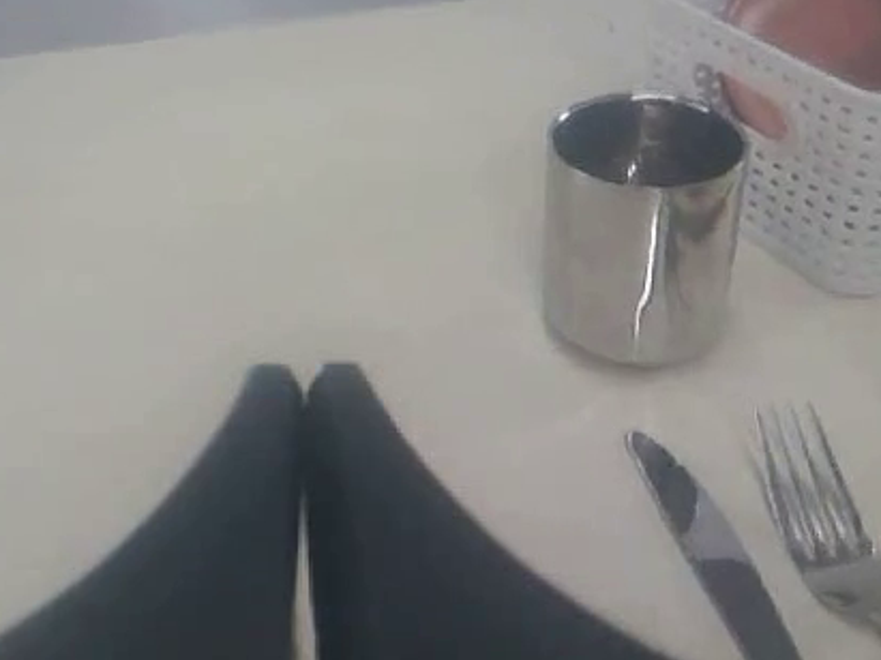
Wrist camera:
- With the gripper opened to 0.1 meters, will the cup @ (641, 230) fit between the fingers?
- yep
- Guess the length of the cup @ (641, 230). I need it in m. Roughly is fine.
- around 0.10 meters
